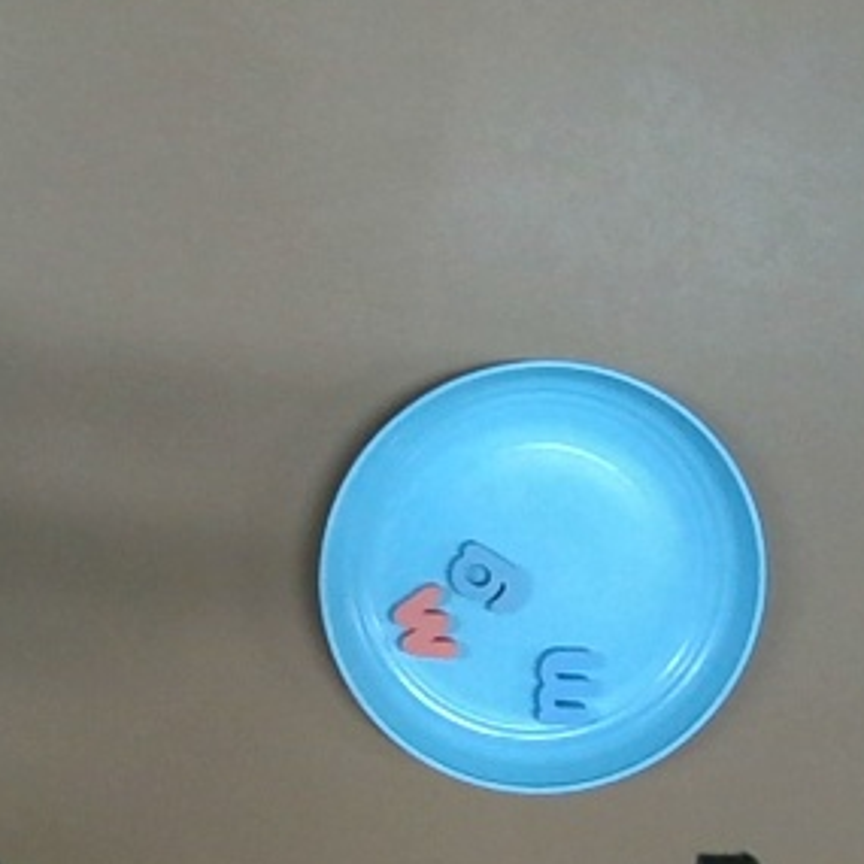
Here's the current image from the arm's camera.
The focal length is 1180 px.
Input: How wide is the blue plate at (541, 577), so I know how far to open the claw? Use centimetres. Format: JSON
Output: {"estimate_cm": 19.8}
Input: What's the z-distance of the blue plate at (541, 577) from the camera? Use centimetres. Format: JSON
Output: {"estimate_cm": 53.9}
